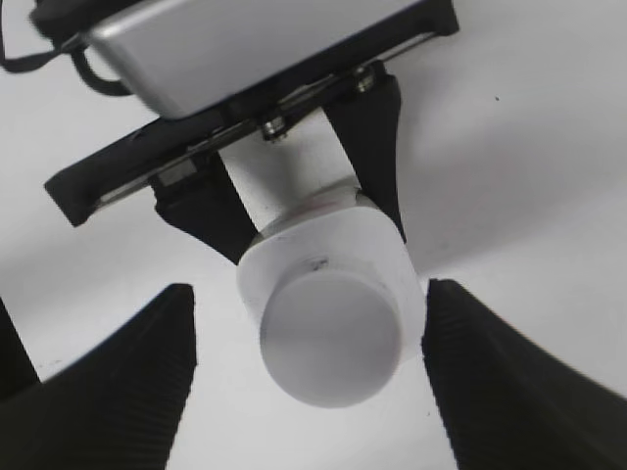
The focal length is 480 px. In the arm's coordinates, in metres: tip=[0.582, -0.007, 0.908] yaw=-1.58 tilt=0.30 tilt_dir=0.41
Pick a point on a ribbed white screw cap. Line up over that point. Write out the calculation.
Ribbed white screw cap: at (329, 338)
Spot straight below the gripper: (313, 309)
Gap right in the image ≈ 0.004 m
Gap up in the image ≈ -0.007 m
Image right, in the arm's axes = (cos(yaw), sin(yaw)) = (cos(-1.58), sin(-1.58)) = (-0.009, -1.000)
Image up, in the arm's axes = (-sin(yaw), cos(yaw)) = (1.000, -0.009)
Move = gap right × image right + gap up × image up = 0.004 × (-0.009, -1.000) + (-0.007) × (1.000, -0.009) = (-0.007, -0.004) m
Target = tip + move = (0.582, -0.007) + (-0.007, -0.004) = (0.575, -0.011) m
Length of the move = √((-0.007)² + (-0.004)²) = 0.008 m
Lined up before the move (within 0.02 m)? 0.008 < 0.02, so yes
